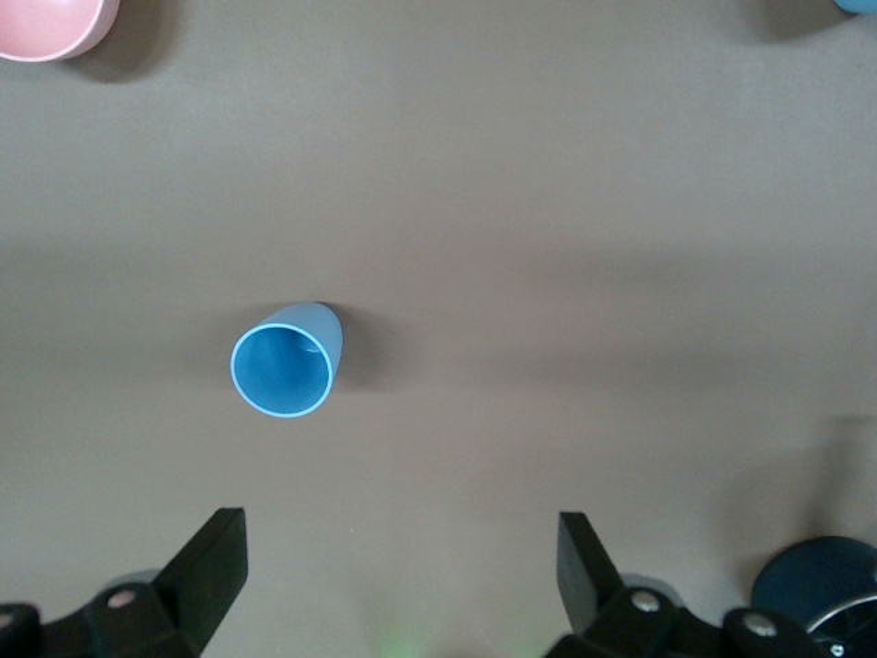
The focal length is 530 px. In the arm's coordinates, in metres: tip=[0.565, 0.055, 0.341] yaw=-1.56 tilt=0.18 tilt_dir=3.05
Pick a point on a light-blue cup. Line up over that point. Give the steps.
Light-blue cup: at (284, 359)
Where the gripper would land: (432, 286)
Gap right in the picture ~ -0.134 m
Gap up in the picture ~ -0.058 m
Picture right, in the arm's axes = (cos(yaw), sin(yaw)) = (cos(-1.56), sin(-1.56)) = (0.011, -1.000)
Picture up, in the arm's axes = (-sin(yaw), cos(yaw)) = (1.000, 0.011)
Move = gap right * picture right + gap up * picture up = -0.134 * (0.011, -1.000) + (-0.058) * (1.000, 0.011) = (-0.059, 0.133) m
Goal = tip + move = (0.565, 0.055) + (-0.059, 0.133) = (0.506, 0.188) m
Distance to move = sqrt((-0.059)**2 + 0.133**2) = 0.145 m
Already lined up (within 0.02 m)? 0.145 >= 0.02, so no
